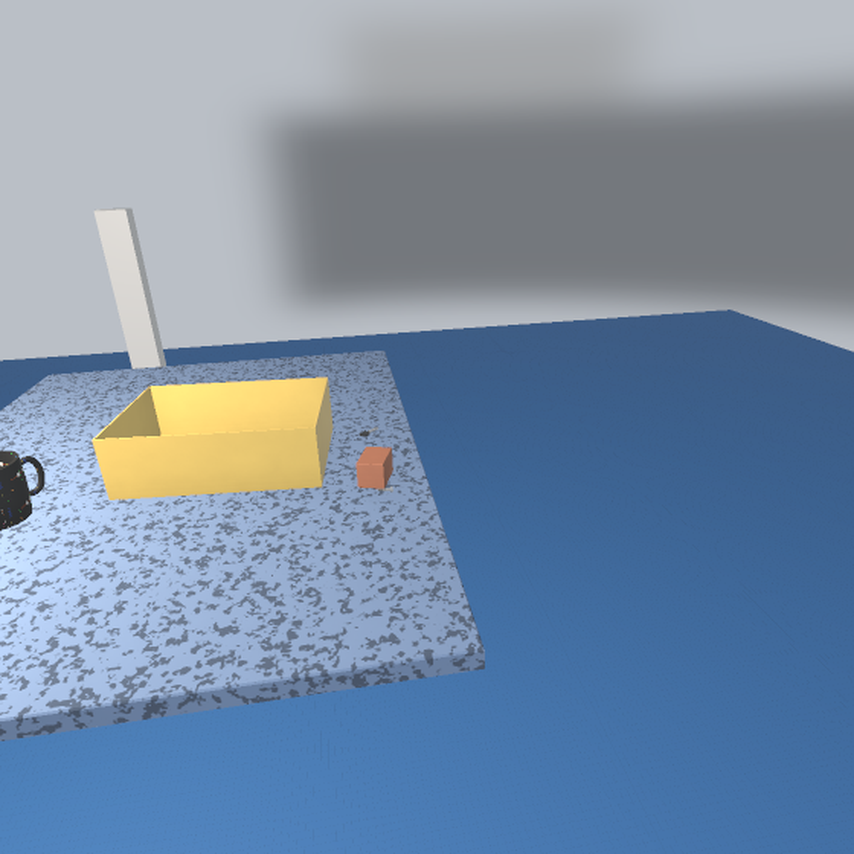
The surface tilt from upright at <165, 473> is 0 degrees.
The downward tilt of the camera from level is 24 degrees.
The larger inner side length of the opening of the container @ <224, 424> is 34 cm.
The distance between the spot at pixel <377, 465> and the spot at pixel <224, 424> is 41 cm.
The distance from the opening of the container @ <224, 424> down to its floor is 11 cm.
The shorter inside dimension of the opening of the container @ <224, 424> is 24 cm.
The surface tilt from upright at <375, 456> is 89 degrees.
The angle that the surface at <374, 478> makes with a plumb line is 0 degrees.
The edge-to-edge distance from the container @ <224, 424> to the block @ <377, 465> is 6 cm.
